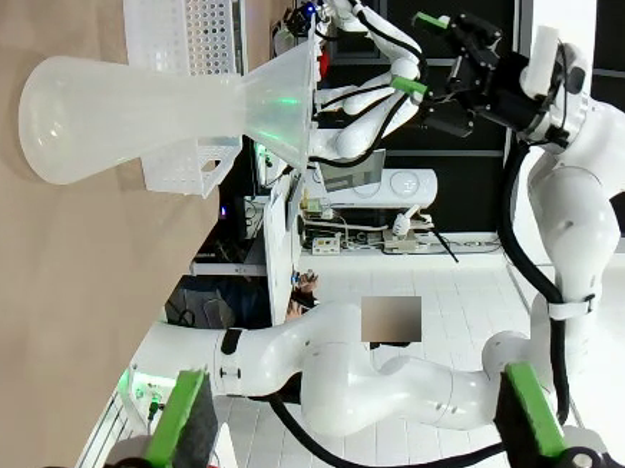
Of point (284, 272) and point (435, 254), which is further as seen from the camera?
point (435, 254)

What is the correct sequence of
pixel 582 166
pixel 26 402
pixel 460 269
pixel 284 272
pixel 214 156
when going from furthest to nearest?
pixel 460 269 → pixel 284 272 → pixel 214 156 → pixel 582 166 → pixel 26 402

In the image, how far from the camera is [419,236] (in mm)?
5042

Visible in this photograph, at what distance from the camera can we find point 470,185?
472.8 centimetres

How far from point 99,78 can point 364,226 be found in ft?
15.835

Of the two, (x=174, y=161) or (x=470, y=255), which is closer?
(x=174, y=161)

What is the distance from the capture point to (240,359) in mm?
805

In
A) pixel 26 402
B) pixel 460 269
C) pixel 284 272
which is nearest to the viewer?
pixel 26 402

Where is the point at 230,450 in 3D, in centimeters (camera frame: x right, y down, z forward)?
(-21.6, 54.6, 123.1)

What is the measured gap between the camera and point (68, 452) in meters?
0.391

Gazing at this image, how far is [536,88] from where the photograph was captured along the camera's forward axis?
486 mm

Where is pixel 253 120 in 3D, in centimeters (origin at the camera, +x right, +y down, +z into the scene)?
(-4.2, -7.9, 35.6)

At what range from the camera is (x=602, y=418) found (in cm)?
300.7

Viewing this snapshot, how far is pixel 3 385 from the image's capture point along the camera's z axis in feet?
1.040

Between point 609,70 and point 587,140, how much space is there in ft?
14.258

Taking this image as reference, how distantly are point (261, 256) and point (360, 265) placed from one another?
9.364ft

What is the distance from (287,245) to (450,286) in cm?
274.0

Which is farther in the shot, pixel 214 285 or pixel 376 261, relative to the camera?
pixel 376 261

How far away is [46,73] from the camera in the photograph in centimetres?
35.3

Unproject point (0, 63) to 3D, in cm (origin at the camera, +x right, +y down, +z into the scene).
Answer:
(-22.5, -12.0, 31.1)

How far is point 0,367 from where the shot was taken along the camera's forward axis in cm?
31.5

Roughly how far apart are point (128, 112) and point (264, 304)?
82.47 inches

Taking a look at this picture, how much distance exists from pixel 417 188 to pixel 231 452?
290.8 cm
